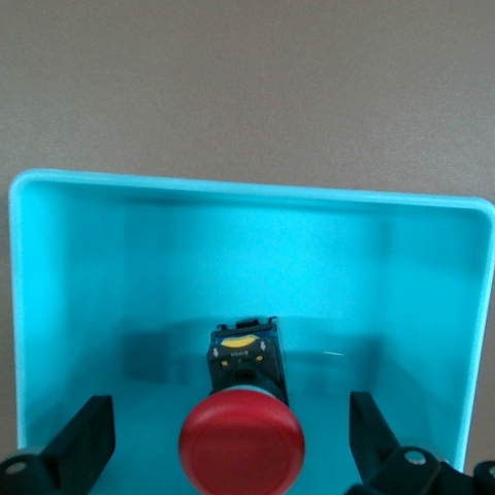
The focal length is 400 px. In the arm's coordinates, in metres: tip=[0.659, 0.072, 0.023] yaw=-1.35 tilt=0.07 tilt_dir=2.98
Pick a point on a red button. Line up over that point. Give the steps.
Red button: at (242, 447)
Spot straight below the gripper: (233, 403)
Gap right in the image ≈ 0.007 m
Gap up in the image ≈ 0.013 m (measured in the arm's xy plane; from this camera angle, the point appears below the landing spot)
Image right, in the arm's axes = (cos(yaw), sin(yaw)) = (cos(-1.35), sin(-1.35)) = (0.219, -0.976)
Image up, in the arm's axes = (-sin(yaw), cos(yaw)) = (0.976, 0.219)
Move = gap right * image right + gap up * image up = 0.007 * (0.219, -0.976) + 0.013 * (0.976, 0.219) = (0.014, -0.004) m
New position = tip + move = (0.659, 0.072) + (0.014, -0.004) = (0.673, 0.068) m
Length of the move = sqrt(0.014^2 + (-0.004)^2) = 0.015 m
Lined up to begin with (within 0.02 m)? 0.015 < 0.02, so yes
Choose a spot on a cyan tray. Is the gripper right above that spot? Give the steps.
Cyan tray: at (236, 249)
Spot straight below the gripper: (233, 403)
Gap right in the image ≈ 0.000 m
Gap up in the image ≈ 0.059 m
Image right, in the arm's axes = (cos(yaw), sin(yaw)) = (cos(-1.35), sin(-1.35)) = (0.219, -0.976)
Image up, in the arm's axes = (-sin(yaw), cos(yaw)) = (0.976, 0.219)
Move = gap right * image right + gap up * image up = 0.000 * (0.219, -0.976) + 0.059 * (0.976, 0.219) = (0.058, 0.013) m
New position = tip + move = (0.659, 0.072) + (0.058, 0.013) = (0.717, 0.085) m
Length of the move = sqrt(0.058^2 + 0.013^2) = 0.059 m
Lined up (within 0.02 m)? 0.059 >= 0.02, so no
